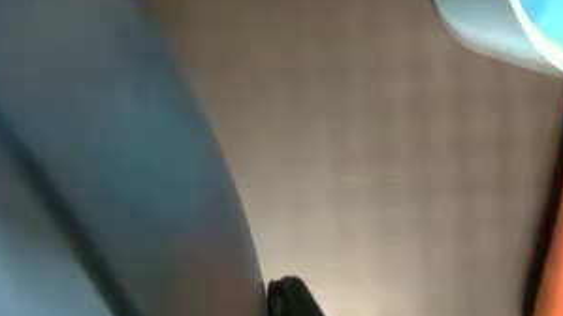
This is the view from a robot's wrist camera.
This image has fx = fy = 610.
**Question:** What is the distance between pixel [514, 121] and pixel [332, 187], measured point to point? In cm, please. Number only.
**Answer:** 8

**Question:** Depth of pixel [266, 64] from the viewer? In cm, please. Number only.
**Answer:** 25

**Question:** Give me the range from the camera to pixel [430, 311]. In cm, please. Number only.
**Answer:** 27

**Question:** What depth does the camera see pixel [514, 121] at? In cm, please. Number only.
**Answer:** 26

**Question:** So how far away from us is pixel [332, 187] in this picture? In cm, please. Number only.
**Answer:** 26

